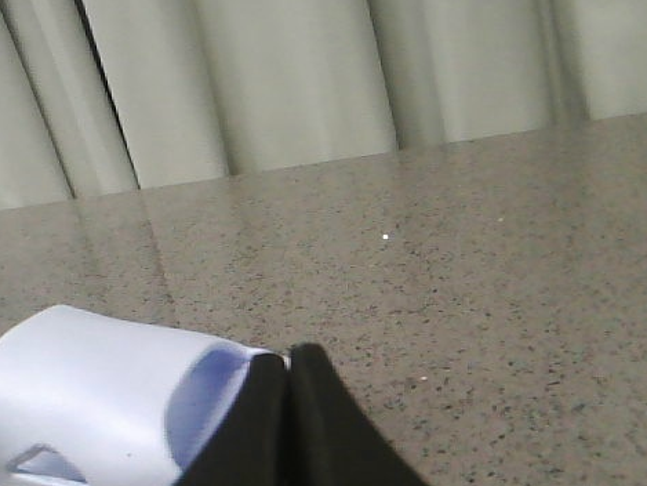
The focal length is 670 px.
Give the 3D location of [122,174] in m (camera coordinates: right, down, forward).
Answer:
(-0.205, -0.070, 0.678)

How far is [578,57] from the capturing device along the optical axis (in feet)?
1.962

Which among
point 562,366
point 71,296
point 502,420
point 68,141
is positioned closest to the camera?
point 502,420

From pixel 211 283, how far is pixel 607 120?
1.261 ft

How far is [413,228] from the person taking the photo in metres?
0.456

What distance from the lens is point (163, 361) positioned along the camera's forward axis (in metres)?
0.260

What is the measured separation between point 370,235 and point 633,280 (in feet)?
0.555

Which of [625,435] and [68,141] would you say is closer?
[625,435]

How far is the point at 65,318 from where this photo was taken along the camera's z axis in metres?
0.280

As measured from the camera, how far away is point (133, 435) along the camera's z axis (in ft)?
0.747

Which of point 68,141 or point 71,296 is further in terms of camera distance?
point 68,141

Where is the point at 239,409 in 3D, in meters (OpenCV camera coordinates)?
(-0.011, 0.023, 0.092)

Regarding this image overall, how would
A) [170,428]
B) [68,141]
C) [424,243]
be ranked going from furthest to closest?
[68,141] → [424,243] → [170,428]

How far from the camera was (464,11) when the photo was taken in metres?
0.582

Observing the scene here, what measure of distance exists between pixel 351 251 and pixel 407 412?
0.172 metres

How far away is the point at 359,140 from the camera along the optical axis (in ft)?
2.092

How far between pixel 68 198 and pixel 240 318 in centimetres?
39.6

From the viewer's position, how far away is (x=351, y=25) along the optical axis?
0.597 metres

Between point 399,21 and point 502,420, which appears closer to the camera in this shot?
point 502,420

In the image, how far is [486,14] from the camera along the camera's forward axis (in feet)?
1.913

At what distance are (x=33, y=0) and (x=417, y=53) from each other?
0.360 meters

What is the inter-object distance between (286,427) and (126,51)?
602mm

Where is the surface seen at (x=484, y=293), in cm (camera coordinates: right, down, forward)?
(8.3, 2.6, 35.7)
